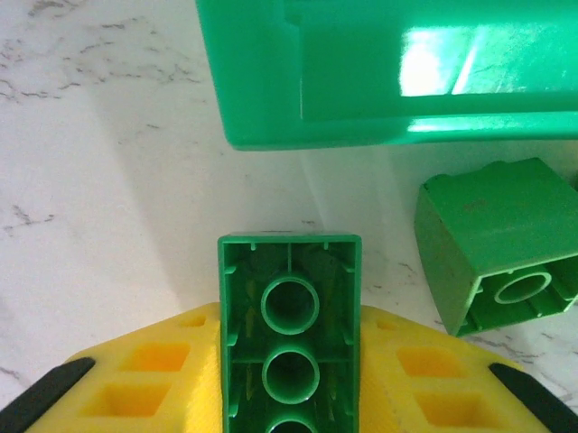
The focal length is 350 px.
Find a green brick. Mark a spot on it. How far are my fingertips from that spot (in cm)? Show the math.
Where the fingertips would meet: pixel (291, 325), depth: about 9.5 cm
Green brick: pixel (497, 227), depth: about 7.7 cm
Forward = object depth - fingertip depth = 7.7 - 9.5 = -1.8 cm
Right of the fingertips: about 4.5 cm
Down from the fingertips: about -2.7 cm
Distance = sqrt(forward^2 + right^2 + down^2) = sqrt((-1.8)^2 + 4.5^2 + (-2.7)^2) = 5.5 cm
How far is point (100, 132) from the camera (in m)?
0.10
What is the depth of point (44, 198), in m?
0.10
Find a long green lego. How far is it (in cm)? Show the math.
Location: (285, 333)
Edge pixels: (221, 333), (358, 333)
Size in pixels = 358 - 221 = 137 px
Physical size: about 3.2 cm
Depth = focal length * physical size / size in pixels = 350 * 3.2 / 137 = 8.2 cm
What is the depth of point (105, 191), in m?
0.10
